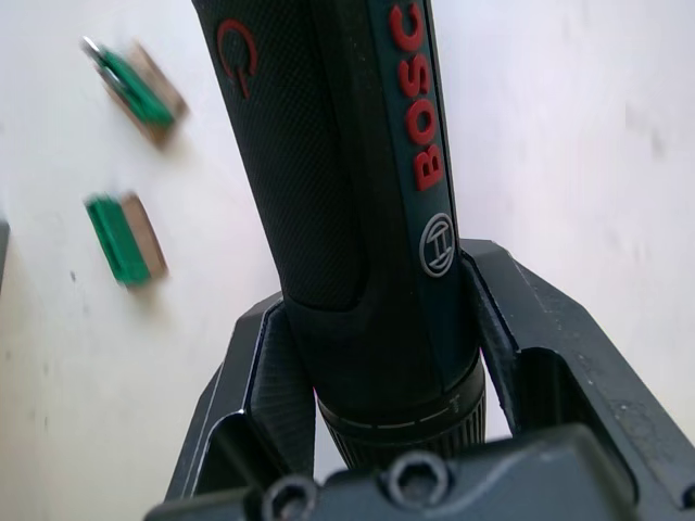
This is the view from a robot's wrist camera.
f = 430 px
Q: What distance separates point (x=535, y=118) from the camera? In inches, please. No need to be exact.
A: Roughly 6 in.
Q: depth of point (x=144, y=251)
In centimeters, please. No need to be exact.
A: Roughly 20 cm.
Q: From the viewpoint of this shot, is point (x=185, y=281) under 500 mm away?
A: Yes.
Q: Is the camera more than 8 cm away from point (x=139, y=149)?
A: Yes.
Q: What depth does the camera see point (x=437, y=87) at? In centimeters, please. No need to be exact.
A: Roughly 6 cm.
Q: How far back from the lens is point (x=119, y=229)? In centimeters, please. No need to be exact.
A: Roughly 20 cm.
